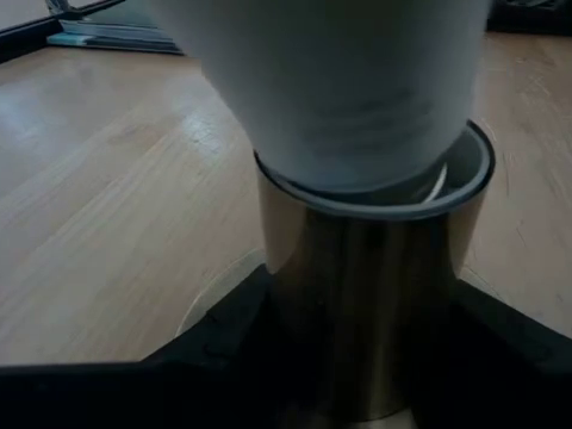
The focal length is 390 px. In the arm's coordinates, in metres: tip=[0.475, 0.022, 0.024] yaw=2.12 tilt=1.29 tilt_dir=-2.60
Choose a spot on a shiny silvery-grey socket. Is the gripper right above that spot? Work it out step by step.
Shiny silvery-grey socket: at (365, 303)
Spot straight below the gripper: (347, 339)
Offset right in the picture ≈ -0.002 m
Offset up in the picture ≈ -0.030 m (as if seen from straight overhead; perspective puts the point's pixel above the landing spot)
Picture right, in the arm's axes = (cos(yaw), sin(yaw)) = (cos(2.12), sin(2.12)) = (-0.522, 0.853)
Picture up, in the arm's axes = (-sin(yaw), cos(yaw)) = (-0.853, -0.522)
Move = offset right · picture right + offset up · picture up = -0.002 · (-0.522, 0.853) + (-0.030) · (-0.853, -0.522) = (0.027, 0.014) m
New position = tip + move = (0.475, 0.022) + (0.027, 0.014) = (0.502, 0.036) m
Length of the move = √(0.027² + 0.014²) = 0.030 m
Lined up (within 0.02 m)? 0.030 ≥ 0.02, so no
